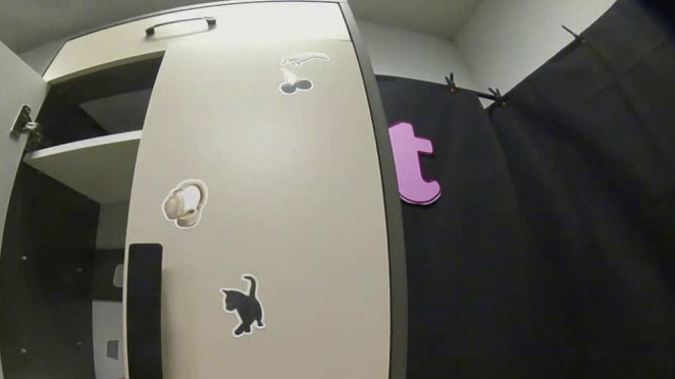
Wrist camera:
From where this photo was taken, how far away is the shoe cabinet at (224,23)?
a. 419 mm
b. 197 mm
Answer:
a
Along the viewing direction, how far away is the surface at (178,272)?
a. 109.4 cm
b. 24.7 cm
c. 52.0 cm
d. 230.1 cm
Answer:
b
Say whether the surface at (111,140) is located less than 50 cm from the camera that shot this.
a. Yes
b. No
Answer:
a
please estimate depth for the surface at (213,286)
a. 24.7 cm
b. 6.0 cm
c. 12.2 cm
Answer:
a
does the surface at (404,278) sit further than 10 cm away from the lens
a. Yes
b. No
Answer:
a
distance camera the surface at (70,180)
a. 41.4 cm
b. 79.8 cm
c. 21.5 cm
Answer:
a
